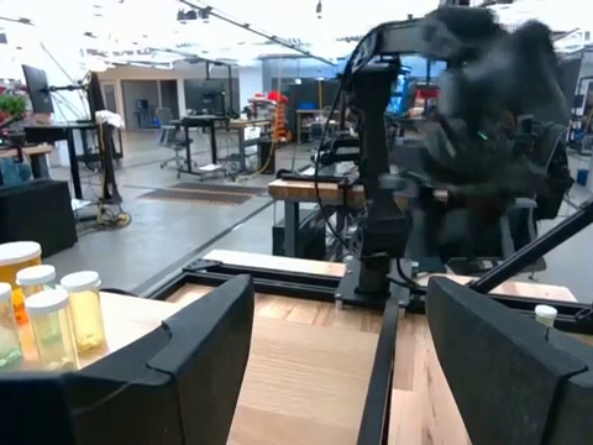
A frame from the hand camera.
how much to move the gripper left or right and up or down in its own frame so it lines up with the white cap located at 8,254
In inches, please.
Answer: 11.1 left / 3.5 down
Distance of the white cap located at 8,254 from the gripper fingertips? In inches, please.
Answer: 14.6
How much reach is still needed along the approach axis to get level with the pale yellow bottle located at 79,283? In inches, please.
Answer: 6.9
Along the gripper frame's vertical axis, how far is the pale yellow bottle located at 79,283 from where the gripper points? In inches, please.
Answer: 3.6 down
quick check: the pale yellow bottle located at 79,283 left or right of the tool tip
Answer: left
